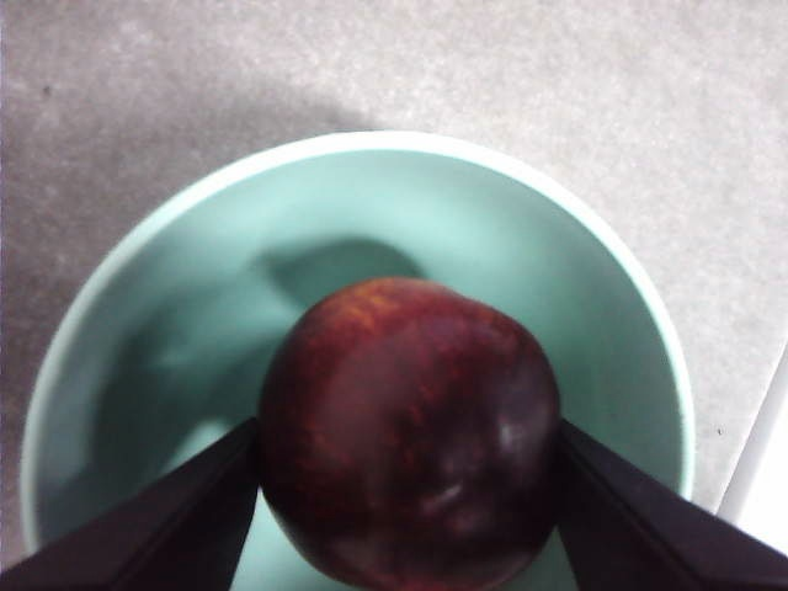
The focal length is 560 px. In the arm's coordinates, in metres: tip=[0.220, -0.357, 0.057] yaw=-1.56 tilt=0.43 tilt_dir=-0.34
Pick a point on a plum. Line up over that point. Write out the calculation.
Plum: at (409, 431)
Going straight down, the gripper lands at: (407, 430)
Error right in the picture ≈ -0.005 m
Error up in the picture ≈ 0.007 m
Picture right, in the arm's axes = (cos(yaw), sin(yaw)) = (cos(-1.56), sin(-1.56)) = (0.011, -1.000)
Picture up, in the arm's axes = (-sin(yaw), cos(yaw)) = (1.000, 0.011)
Move = error right × picture right + error up × picture up = -0.005 × (0.011, -1.000) + 0.007 × (1.000, 0.011) = (0.007, 0.005) m
Goal = tip + move = (0.220, -0.357) + (0.007, 0.005) = (0.227, -0.352) m
Distance to move = √(0.007² + 0.005²) = 0.009 m
Lined up to begin with (within 0.02 m)? 0.009 < 0.02, so yes
